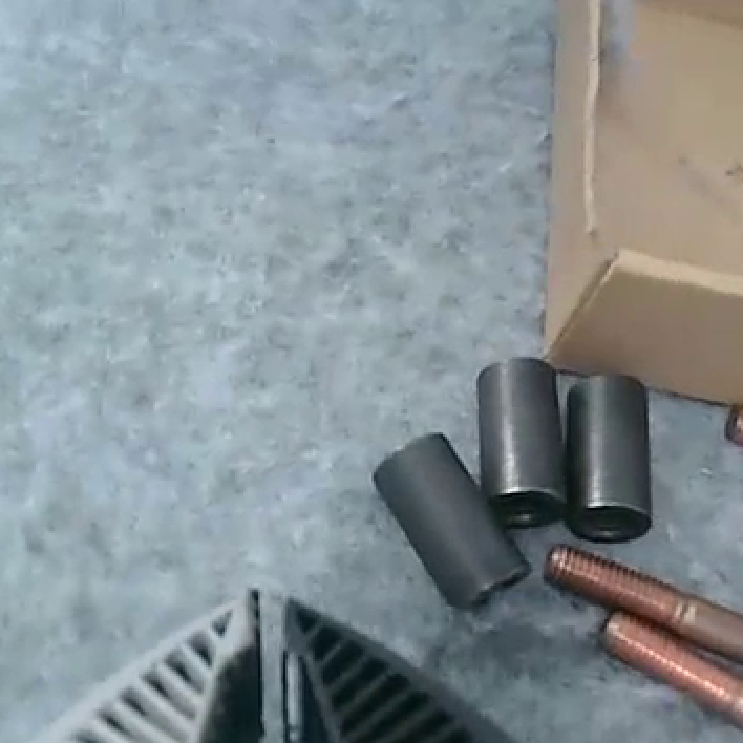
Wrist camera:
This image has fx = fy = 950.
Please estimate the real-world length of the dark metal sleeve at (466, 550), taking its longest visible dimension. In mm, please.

32 mm.

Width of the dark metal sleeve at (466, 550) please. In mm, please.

16 mm.

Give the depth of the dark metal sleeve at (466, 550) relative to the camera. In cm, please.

17.6 cm.

